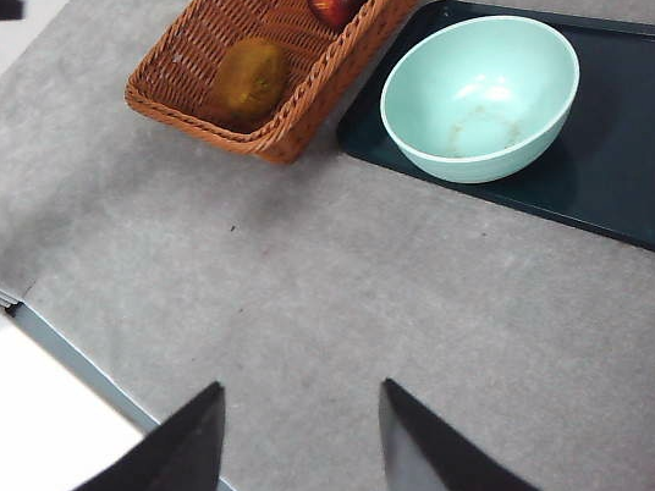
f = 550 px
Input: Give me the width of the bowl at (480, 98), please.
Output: approx. 4.6 inches
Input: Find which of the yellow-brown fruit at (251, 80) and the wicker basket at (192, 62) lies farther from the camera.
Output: the wicker basket
